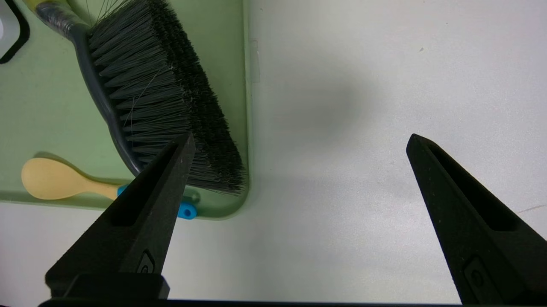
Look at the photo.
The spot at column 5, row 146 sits eleven inches from the camera.
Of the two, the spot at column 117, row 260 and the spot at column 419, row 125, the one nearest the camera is the spot at column 117, row 260.
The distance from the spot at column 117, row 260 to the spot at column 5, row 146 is twelve inches.
